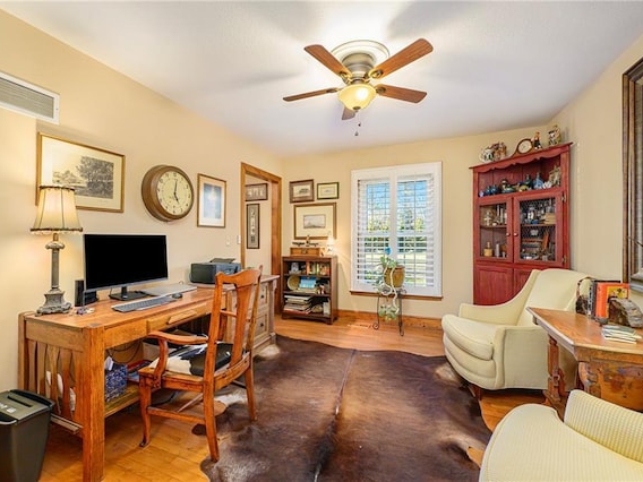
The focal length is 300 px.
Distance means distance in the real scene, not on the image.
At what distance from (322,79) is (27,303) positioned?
2.57 meters

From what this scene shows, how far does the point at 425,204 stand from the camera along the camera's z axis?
4180 millimetres

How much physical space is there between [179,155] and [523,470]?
3195mm

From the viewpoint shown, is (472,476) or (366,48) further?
(366,48)

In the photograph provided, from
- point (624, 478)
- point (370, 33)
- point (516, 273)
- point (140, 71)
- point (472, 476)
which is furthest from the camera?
point (516, 273)

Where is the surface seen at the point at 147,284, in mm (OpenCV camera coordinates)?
(-1522, 381, 2567)

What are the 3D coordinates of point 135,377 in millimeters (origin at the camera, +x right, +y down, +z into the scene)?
(-1289, 942, 2024)

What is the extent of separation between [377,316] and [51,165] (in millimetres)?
3798

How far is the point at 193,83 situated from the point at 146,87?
1.41 feet

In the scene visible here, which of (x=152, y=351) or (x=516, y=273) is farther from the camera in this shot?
(x=516, y=273)

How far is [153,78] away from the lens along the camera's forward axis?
241 cm

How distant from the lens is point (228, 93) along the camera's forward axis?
268 cm

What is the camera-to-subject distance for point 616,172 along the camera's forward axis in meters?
2.37

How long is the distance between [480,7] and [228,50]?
5.15 feet

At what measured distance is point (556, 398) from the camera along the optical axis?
1.95 m

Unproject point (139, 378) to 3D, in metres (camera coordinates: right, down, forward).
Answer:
(-1.09, 0.83, 1.76)

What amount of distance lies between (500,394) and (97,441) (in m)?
2.70

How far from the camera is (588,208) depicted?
2.77 m

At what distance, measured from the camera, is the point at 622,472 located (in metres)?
1.01

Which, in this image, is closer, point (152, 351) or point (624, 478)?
point (624, 478)

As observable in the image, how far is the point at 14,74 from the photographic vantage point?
5.61 feet

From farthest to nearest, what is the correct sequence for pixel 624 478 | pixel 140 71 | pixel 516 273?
1. pixel 516 273
2. pixel 140 71
3. pixel 624 478

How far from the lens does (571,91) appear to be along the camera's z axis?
2.81m
